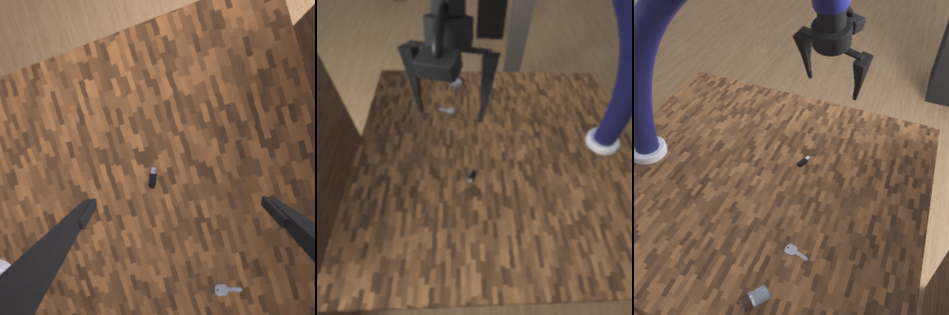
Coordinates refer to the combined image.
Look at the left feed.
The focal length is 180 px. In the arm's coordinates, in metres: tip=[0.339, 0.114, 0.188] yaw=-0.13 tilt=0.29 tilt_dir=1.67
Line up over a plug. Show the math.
Plug: at (152, 178)
Where the gripper would land: (175, 165)
Offset right in the picture: about -0.042 m
Offset up in the picture: about -0.023 m
Picture right, in the arm's axes = (cos(yaw), sin(yaw)) = (cos(-0.13), sin(-0.13)) = (0.992, -0.130)
Picture up, in the arm's axes = (-sin(yaw), cos(yaw)) = (0.130, 0.992)
Move = offset right * picture right + offset up * picture up = -0.042 * (0.992, -0.130) + (-0.023) * (0.130, 0.992) = (-0.045, -0.017) m
Goal = tip + move = (0.339, 0.114) + (-0.045, -0.017) = (0.294, 0.097) m
Length of the move = sqrt((-0.045)^2 + (-0.017)^2) = 0.048 m
Already lined up (within 0.02 m)? 0.048 >= 0.02, so no
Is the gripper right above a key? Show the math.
Key: at (225, 289)
Where the gripper would land: (175, 165)
Offset right in the picture: about 0.091 m
Offset up in the picture: about -0.235 m
Picture right, in the arm's axes = (cos(yaw), sin(yaw)) = (cos(-0.13), sin(-0.13)) = (0.992, -0.130)
Picture up, in the arm's axes = (-sin(yaw), cos(yaw)) = (0.130, 0.992)
Move = offset right * picture right + offset up * picture up = 0.091 * (0.992, -0.130) + (-0.235) * (0.130, 0.992) = (0.060, -0.245) m
Goal = tip + move = (0.339, 0.114) + (0.060, -0.245) = (0.399, -0.131) m
Length of the move = sqrt(0.060^2 + (-0.245)^2) = 0.252 m
Lined up (within 0.02 m)? 0.252 >= 0.02, so no
